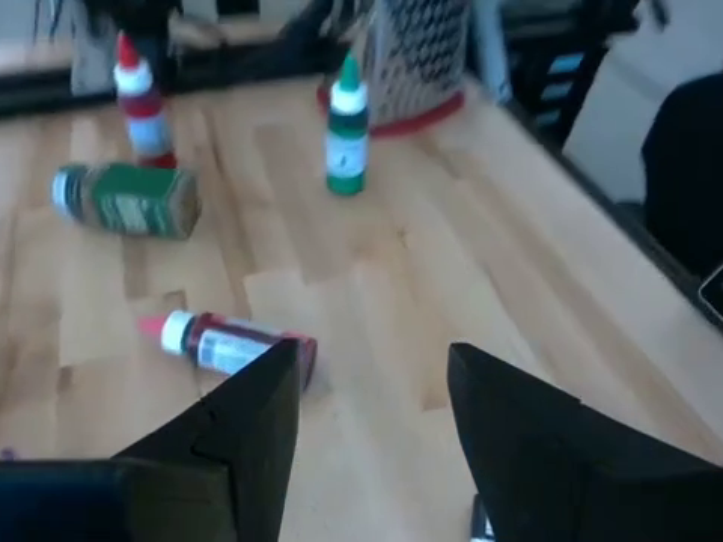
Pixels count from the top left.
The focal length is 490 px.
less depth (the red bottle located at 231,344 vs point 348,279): The red bottle located at 231,344.
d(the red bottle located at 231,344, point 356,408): 0.096 meters.
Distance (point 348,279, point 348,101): 0.144 meters.
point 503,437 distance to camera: 0.081 meters.
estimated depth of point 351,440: 0.319 meters.
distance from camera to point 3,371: 0.329 meters.
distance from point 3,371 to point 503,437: 0.376 meters.
